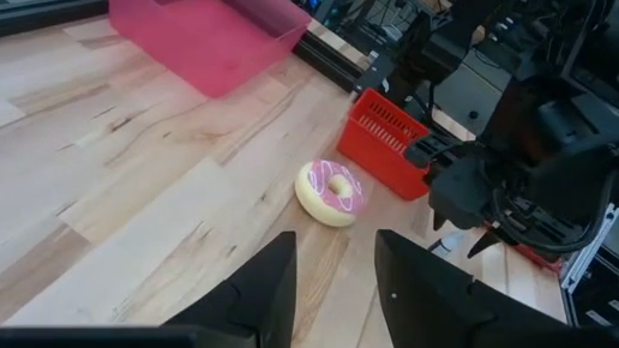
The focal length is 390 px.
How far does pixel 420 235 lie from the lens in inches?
19.72

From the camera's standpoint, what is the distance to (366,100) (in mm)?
576

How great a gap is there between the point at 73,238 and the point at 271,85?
0.360 meters

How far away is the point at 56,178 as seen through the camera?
316mm

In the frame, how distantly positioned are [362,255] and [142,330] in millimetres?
406

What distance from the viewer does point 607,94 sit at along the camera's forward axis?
11.39 inches

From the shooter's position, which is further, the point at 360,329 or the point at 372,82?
the point at 372,82

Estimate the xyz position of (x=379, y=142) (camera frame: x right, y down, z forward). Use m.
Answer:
(0.090, -0.041, 0.501)

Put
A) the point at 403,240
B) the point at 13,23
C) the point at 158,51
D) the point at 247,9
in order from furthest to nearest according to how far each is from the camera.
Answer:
the point at 247,9, the point at 158,51, the point at 13,23, the point at 403,240

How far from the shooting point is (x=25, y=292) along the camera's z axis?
25.3 centimetres

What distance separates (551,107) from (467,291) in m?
0.276

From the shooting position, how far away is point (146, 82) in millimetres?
450

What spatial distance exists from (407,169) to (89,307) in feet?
1.256

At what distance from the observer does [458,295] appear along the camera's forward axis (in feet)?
0.223

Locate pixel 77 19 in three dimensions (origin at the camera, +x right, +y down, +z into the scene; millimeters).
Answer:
(-281, -186, 463)

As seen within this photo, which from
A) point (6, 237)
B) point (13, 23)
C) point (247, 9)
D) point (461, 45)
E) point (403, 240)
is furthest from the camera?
point (247, 9)

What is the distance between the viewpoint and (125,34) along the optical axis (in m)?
0.482

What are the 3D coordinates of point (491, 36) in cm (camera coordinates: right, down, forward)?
(85.3, -64.5, 182.9)

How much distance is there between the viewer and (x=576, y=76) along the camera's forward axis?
29.1 centimetres

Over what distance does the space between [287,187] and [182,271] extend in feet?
0.532

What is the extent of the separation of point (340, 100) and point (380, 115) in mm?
92

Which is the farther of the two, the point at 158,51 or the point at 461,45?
the point at 461,45
